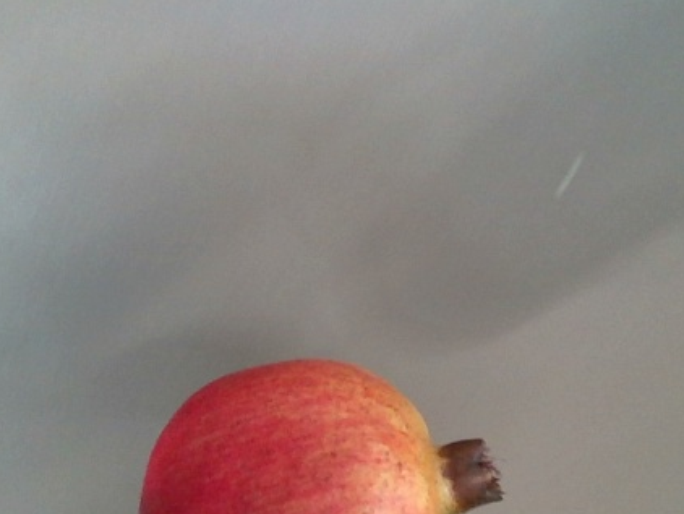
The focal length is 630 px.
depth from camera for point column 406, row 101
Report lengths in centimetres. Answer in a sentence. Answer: From the viewpoint of this photo, point column 406, row 101 is 23.2 centimetres away.
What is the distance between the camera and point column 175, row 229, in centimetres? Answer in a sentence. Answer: Along the camera's viewing axis, point column 175, row 229 is 24.5 centimetres out.
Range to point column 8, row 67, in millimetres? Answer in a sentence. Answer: The estimated depth of point column 8, row 67 from the camera is 223 millimetres.
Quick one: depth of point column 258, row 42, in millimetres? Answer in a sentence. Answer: Seen from the camera, point column 258, row 42 lies at a depth of 223 millimetres.
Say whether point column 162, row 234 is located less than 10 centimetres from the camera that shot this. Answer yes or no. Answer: no
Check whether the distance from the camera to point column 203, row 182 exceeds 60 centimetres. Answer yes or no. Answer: no
